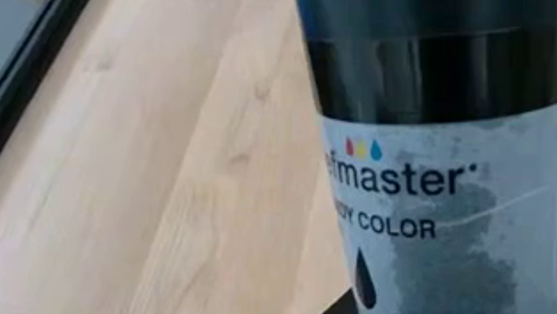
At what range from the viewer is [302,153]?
0.332m

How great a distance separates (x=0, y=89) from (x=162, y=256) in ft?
0.732

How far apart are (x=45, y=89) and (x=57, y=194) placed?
0.380ft

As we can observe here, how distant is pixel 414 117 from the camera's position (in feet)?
0.200

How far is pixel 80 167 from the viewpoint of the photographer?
0.408m

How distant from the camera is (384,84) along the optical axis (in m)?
0.061

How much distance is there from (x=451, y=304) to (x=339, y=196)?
0.019 metres

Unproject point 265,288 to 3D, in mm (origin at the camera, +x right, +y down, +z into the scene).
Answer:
(-6, 65, 288)

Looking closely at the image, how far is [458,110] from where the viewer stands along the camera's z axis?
0.059 meters

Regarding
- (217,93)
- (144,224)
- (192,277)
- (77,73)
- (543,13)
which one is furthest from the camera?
(77,73)

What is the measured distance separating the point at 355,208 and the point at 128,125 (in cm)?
36.1

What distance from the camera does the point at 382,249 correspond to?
0.068 metres

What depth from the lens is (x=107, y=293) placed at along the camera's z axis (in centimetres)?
33.2

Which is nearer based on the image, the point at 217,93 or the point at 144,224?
the point at 144,224

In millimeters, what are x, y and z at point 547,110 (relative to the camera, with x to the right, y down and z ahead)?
(30, -5, 61)

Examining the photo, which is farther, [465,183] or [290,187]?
[290,187]

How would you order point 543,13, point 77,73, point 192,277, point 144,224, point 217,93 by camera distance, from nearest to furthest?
point 543,13, point 192,277, point 144,224, point 217,93, point 77,73

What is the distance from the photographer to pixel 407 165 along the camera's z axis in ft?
0.206

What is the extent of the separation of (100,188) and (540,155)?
354 mm

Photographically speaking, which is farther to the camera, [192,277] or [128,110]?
[128,110]

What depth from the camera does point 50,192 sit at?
405mm

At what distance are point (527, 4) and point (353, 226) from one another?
3.3 centimetres

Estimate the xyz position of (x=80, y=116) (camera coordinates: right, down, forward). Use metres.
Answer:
(-0.135, -0.027, 0.443)
